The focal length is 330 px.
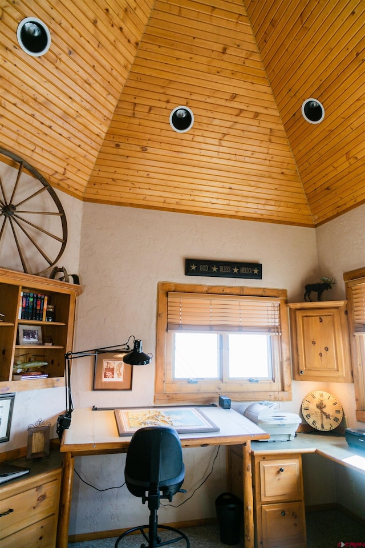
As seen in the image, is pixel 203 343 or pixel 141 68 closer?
pixel 141 68

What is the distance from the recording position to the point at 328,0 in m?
2.50

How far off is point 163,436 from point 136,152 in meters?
2.71

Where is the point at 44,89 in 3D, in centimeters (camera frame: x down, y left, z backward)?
(-154, 116, -277)

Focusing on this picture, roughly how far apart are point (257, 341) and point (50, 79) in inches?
132

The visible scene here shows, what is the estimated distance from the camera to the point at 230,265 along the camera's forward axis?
3.89 metres

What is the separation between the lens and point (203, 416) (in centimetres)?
302

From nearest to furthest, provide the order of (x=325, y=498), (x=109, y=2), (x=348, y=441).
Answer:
1. (x=109, y=2)
2. (x=348, y=441)
3. (x=325, y=498)

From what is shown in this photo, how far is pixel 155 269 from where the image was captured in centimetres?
372

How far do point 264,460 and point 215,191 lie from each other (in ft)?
9.17

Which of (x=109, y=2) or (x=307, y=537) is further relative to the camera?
(x=307, y=537)

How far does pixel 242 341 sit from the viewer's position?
3.90 metres

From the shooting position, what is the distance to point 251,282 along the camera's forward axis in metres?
3.97

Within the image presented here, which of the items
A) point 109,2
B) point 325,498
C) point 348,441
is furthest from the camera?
point 325,498

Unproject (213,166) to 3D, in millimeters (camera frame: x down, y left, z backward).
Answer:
(-1197, -348, -3689)

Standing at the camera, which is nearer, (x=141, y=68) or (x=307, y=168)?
(x=141, y=68)

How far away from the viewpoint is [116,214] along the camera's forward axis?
3.73 m

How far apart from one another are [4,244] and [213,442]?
2.40m

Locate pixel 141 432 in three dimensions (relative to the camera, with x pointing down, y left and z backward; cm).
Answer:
(109, 28, -225)

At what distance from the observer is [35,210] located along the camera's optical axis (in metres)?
3.19

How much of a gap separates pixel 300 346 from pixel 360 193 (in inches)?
71.3

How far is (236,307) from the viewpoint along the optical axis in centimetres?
386

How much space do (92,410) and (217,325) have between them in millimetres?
1579
